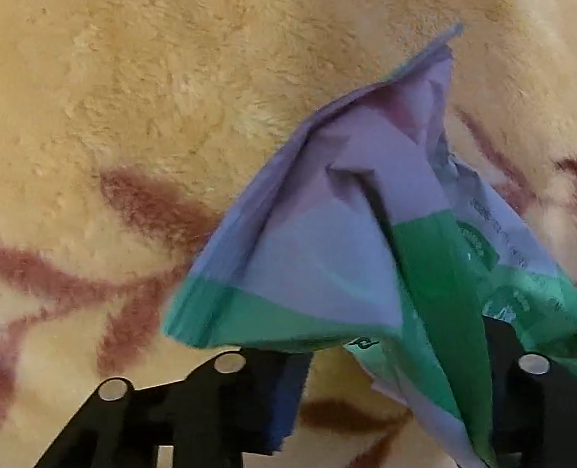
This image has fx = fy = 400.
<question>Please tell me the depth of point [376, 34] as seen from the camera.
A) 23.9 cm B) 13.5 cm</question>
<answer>B) 13.5 cm</answer>
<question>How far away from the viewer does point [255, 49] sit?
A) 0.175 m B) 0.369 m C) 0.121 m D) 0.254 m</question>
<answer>C) 0.121 m</answer>
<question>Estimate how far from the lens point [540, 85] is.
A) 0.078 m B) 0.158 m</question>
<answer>B) 0.158 m</answer>
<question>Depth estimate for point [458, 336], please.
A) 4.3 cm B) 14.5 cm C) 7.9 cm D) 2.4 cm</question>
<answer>C) 7.9 cm</answer>
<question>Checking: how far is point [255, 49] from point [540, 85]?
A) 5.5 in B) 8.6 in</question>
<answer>A) 5.5 in</answer>
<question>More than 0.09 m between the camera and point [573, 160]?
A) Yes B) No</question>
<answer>A) Yes</answer>
